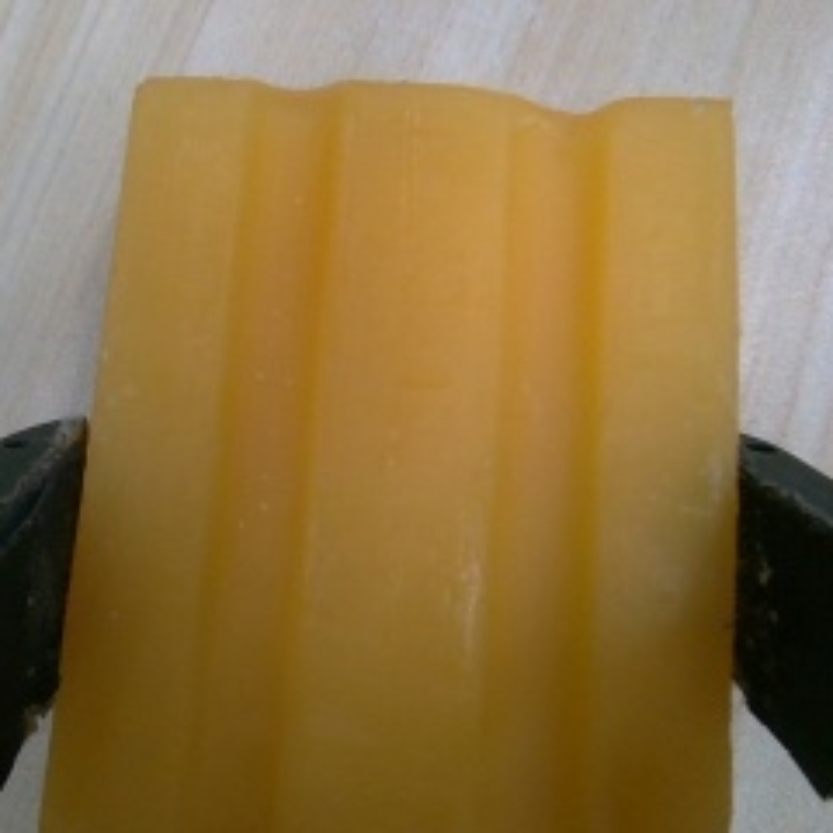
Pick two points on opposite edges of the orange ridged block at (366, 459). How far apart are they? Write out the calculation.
True size: about 6.6 cm
Edges: (90, 455), (732, 465)
Apparent size = sqrt((732 - 90)^2 + (465 - 455)^2) = 642 px
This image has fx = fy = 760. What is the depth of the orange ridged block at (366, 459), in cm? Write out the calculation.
Distance from the camera = focal length * true size / apparent size = 760 * 6.6 / 642 = 7.8 cm
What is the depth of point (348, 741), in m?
0.072
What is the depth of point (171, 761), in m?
0.073
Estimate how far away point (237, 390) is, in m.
0.078
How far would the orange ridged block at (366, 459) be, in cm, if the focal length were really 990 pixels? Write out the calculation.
Distance from the camera = focal length * true size / apparent size = 990 * 6.6 / 642 = 10.2 cm
